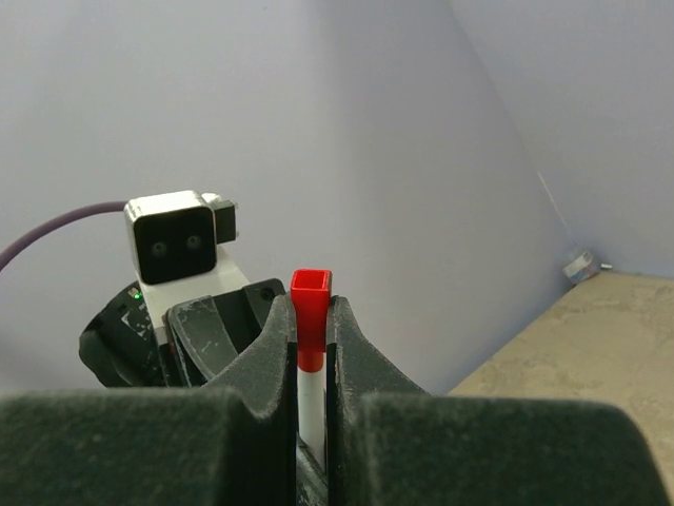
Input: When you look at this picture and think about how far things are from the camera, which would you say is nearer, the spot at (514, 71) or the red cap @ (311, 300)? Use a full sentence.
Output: Comparing the spot at (514, 71) with the red cap @ (311, 300), the nearer to the camera is the red cap @ (311, 300).
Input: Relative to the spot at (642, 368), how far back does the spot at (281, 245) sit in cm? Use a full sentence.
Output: The front-to-back separation from the spot at (642, 368) back to the spot at (281, 245) is 13.8 centimeters.
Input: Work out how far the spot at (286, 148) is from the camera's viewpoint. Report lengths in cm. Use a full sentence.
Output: The estimated depth of the spot at (286, 148) from the camera is 73.3 centimeters.
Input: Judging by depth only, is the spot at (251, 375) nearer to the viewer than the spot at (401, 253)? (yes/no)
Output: yes
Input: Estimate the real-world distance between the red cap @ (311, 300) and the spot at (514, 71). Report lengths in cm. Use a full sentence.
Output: The distance from the red cap @ (311, 300) to the spot at (514, 71) is 77.5 centimeters.
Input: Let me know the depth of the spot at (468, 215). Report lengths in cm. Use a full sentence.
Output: The spot at (468, 215) lies at roughly 82.8 centimeters from the camera.
